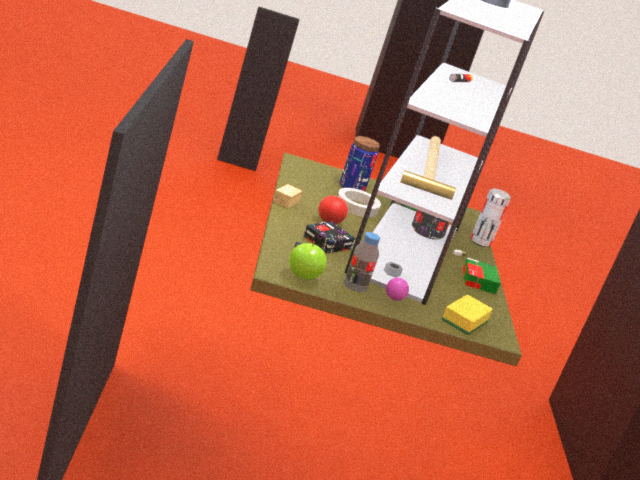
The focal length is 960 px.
which is nearer, the jar at (359, 163) or pixel (193, 286)
Answer: the jar at (359, 163)
Find the depth of the bottle at (363, 263). Give it in feet.
Answer: ~6 ft
Need depth of the box at (481, 276) from the camera. Give it in feet.
Answer: ~7 ft
What's the camera depth reading for pixel (41, 443) in feet?
Answer: ~8 ft
Would you say pixel (454, 312) is behind pixel (454, 380), depth-wise, from the camera's view? True or false?
Answer: false
